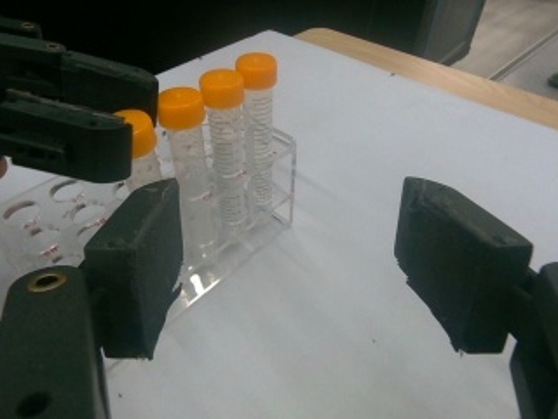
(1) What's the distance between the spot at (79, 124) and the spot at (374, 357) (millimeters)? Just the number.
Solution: 179
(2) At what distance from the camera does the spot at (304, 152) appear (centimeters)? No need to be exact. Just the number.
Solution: 33
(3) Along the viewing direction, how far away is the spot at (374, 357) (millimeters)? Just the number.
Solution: 205
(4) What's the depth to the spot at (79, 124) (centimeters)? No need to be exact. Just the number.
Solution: 12
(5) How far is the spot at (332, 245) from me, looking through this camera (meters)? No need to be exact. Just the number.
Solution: 0.26
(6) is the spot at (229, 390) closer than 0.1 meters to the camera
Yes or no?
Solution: no
